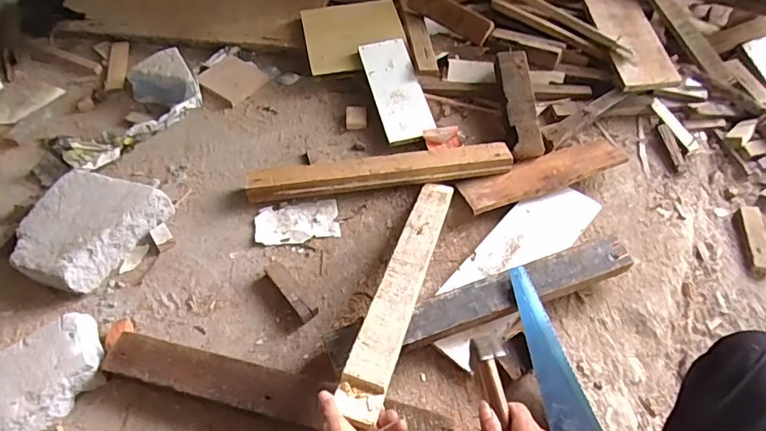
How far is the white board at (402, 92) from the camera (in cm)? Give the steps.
Opposite edges: (381, 41), (414, 141)
True size ≈ 22.1 cm
Apparent size = √((414 − 381)² + (141 − 41)²) = 105 px
Focal length ≈ 490 px
Depth = focal length × true size / apparent size = 490 × 22.1 / 105 = 103.1 cm
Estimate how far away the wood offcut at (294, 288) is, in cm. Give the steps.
Opposite edges: (269, 263), (312, 318)
True size ≈ 11.4 cm
Apparent size = √((312 − 269)² + (318 − 263)²) = 70 px
Depth = focal length × true size / apparent size = 490 × 11.4 / 70 = 79.8 cm
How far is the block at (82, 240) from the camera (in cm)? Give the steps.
Opposite edges: (32, 279), (131, 181)
True size ≈ 24.0 cm
Apparent size = √((131 − 32)² + (279 − 181)²) = 139 px
Depth = focal length × true size / apparent size = 490 × 24.0 / 139 = 84.6 cm
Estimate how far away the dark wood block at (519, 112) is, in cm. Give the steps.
Opposite edges: (508, 51), (529, 159)
True size ≈ 22.3 cm
Apparent size = √((529 − 508)² + (159 − 51)²) = 110 px
Depth = focal length × true size / apparent size = 490 × 22.3 / 110 = 99.3 cm
